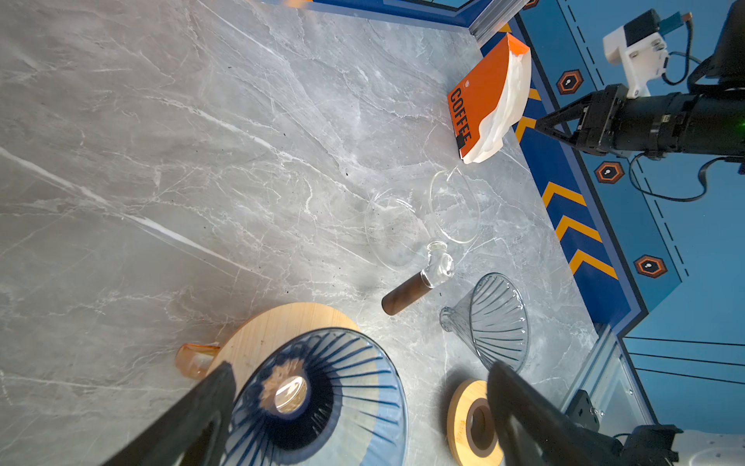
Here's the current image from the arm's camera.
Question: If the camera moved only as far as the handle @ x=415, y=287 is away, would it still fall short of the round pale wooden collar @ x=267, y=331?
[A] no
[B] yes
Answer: [A]

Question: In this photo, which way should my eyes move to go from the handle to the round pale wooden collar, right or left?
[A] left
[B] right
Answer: [A]

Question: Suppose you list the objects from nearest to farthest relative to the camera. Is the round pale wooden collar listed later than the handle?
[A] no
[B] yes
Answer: [A]

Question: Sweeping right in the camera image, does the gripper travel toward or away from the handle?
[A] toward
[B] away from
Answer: [A]

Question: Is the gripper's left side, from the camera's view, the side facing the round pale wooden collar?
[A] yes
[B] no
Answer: [A]

